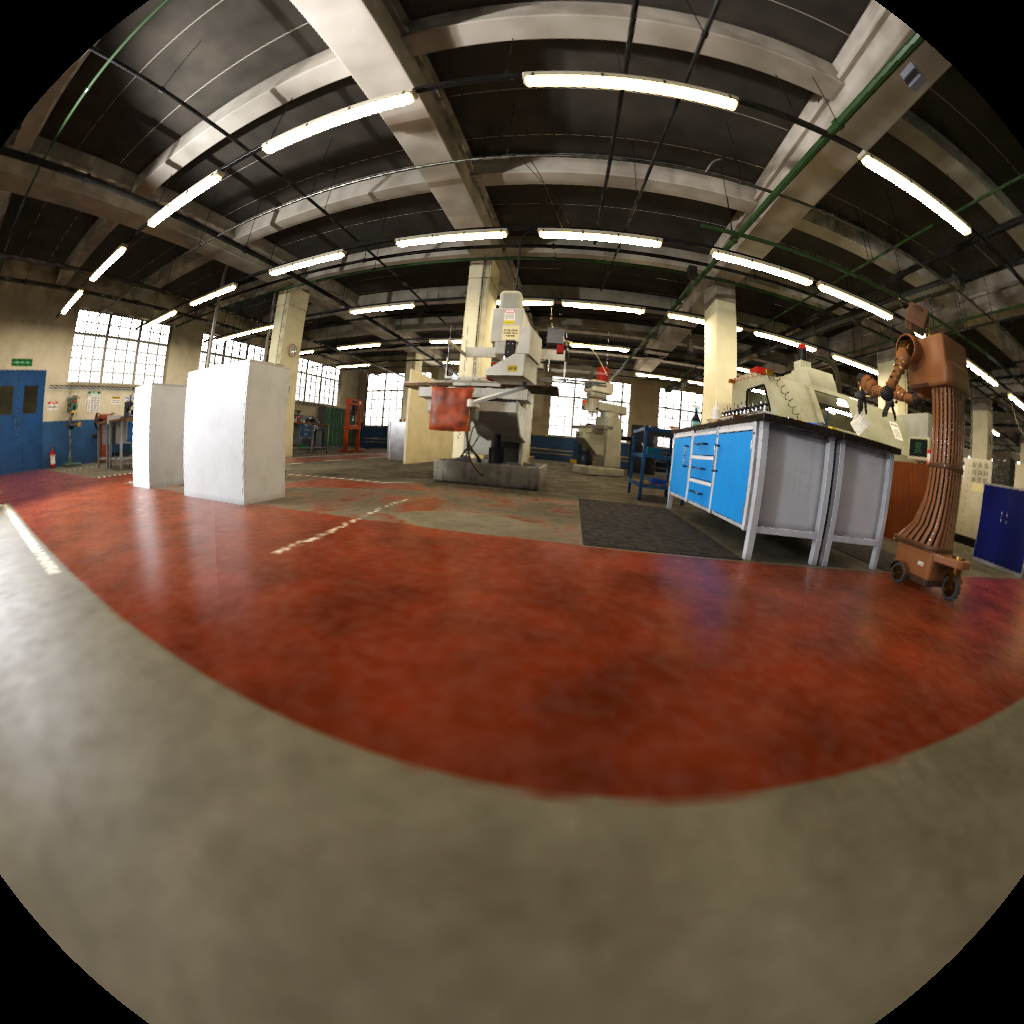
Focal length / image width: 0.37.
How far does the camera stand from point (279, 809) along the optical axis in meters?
0.338

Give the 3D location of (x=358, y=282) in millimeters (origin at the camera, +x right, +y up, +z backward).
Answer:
(-3948, 5903, -7939)

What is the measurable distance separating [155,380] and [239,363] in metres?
9.415

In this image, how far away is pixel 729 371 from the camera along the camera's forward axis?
17.606 ft

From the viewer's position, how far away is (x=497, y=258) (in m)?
5.328

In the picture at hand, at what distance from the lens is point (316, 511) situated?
2.259m

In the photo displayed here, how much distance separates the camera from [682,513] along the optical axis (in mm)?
3494

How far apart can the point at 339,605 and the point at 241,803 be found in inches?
28.45

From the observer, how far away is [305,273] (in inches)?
215.57

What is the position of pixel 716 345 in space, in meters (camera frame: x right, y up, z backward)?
(3.469, 2.825, -5.344)

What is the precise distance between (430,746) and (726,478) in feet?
7.708

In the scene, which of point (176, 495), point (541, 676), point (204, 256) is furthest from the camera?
point (204, 256)

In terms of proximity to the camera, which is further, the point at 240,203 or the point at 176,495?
the point at 240,203

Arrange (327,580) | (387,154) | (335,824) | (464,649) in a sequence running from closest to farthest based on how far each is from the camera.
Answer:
1. (335,824)
2. (464,649)
3. (327,580)
4. (387,154)

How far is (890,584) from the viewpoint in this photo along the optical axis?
1.400 meters

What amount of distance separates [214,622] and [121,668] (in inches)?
12.53

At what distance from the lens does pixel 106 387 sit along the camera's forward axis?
16.420ft

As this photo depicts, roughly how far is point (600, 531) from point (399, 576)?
141.1 cm

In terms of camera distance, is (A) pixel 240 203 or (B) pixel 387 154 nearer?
(B) pixel 387 154

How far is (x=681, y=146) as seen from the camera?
275.3 cm

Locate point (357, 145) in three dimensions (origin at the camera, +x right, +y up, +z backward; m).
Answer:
(-2.060, 4.887, -3.033)

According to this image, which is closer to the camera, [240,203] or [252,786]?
[252,786]

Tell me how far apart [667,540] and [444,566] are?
4.726 ft
